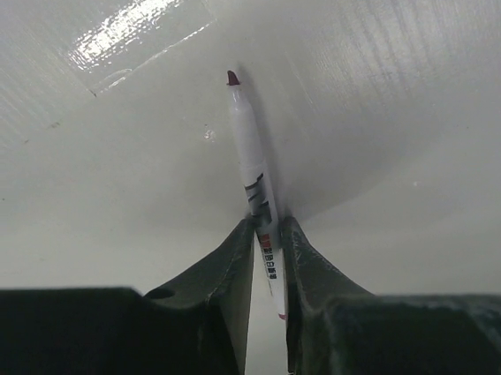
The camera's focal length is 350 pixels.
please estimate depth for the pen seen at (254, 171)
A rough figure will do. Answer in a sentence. The pen seen at (254, 171) sits about 5 inches away.
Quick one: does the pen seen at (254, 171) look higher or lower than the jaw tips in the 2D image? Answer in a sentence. In the 2D image, the pen seen at (254, 171) appears higher than the jaw tips.
